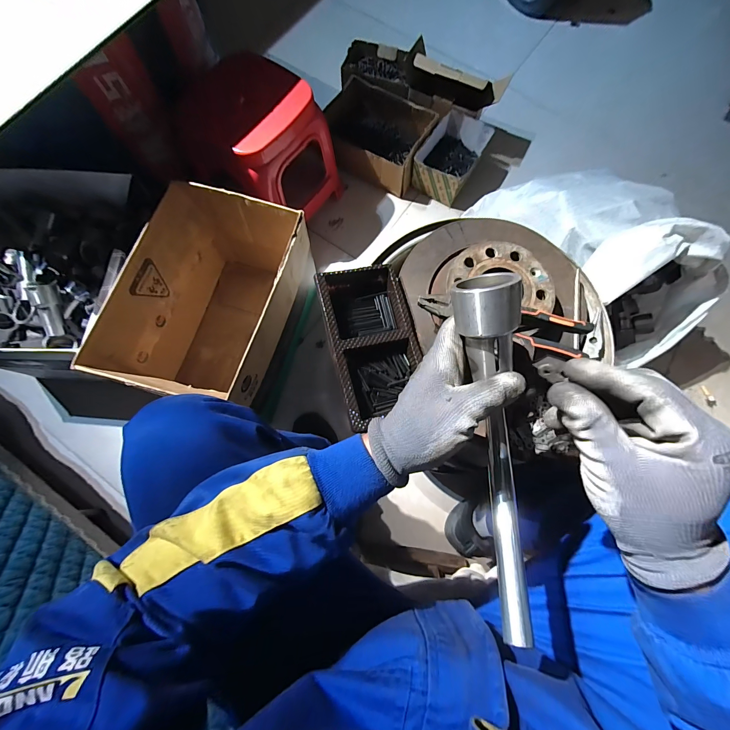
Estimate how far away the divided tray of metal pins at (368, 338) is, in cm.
45.8
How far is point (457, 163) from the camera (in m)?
0.877
